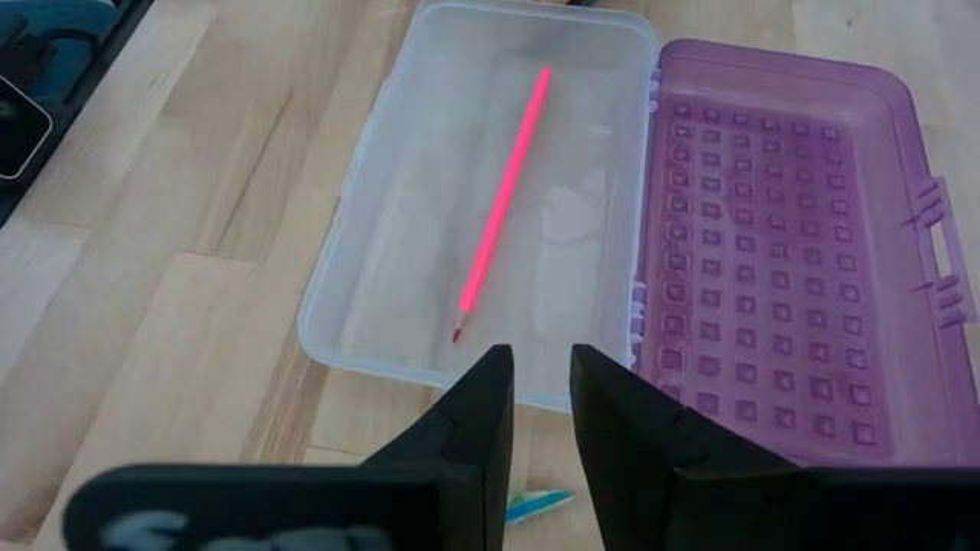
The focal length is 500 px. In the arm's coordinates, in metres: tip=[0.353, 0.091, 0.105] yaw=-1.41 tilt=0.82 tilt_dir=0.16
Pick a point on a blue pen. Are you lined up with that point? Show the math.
Blue pen: at (538, 505)
Where the gripper would land, going straight down: (517, 440)
Offset right in the picture ~ 0.008 m
Offset up in the picture ~ -0.026 m
Picture right, in the arm's axes = (cos(yaw), sin(yaw)) = (cos(-1.41), sin(-1.41)) = (0.160, -0.987)
Picture up, in the arm's axes = (-sin(yaw), cos(yaw)) = (0.987, 0.160)
Move = offset right * picture right + offset up * picture up = 0.008 * (0.160, -0.987) + (-0.026) * (0.987, 0.160) = (-0.024, -0.012) m
Goal = tip + move = (0.353, 0.091) + (-0.024, -0.012) = (0.329, 0.079) m
Length of the move = sqrt((-0.024)**2 + (-0.012)**2) = 0.027 m
Lined up (within 0.02 m)? 0.027 >= 0.02, so no
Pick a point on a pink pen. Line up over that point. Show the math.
Pink pen: at (501, 210)
Where the gripper would land, going straight down: (517, 440)
Offset right in the picture ~ -0.006 m
Offset up in the picture ~ 0.113 m
Picture right, in the arm's axes = (cos(yaw), sin(yaw)) = (cos(-1.41), sin(-1.41)) = (0.160, -0.987)
Picture up, in the arm's axes = (-sin(yaw), cos(yaw)) = (0.987, 0.160)
Move = offset right * picture right + offset up * picture up = -0.006 * (0.160, -0.987) + 0.113 * (0.987, 0.160) = (0.111, 0.024) m
Goal = tip + move = (0.353, 0.091) + (0.111, 0.024) = (0.464, 0.115) m
Length of the move = sqrt(0.111**2 + 0.024**2) = 0.114 m
Lined up to begin with (within 0.02 m)? 0.114 >= 0.02, so no
